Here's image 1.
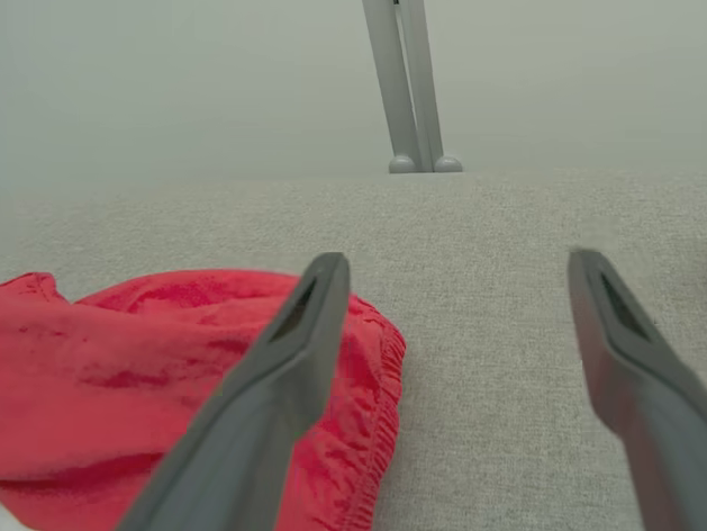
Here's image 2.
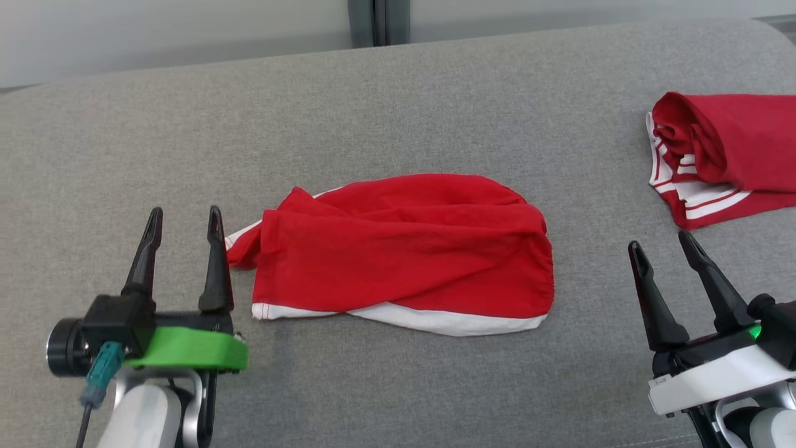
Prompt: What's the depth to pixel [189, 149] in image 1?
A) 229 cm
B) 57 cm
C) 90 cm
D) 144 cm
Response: C) 90 cm

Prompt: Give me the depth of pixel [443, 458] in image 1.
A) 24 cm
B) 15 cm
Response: A) 24 cm

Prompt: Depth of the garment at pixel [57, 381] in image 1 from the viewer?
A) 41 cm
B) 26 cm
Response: B) 26 cm

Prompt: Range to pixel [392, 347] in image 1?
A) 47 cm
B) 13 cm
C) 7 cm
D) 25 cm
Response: D) 25 cm

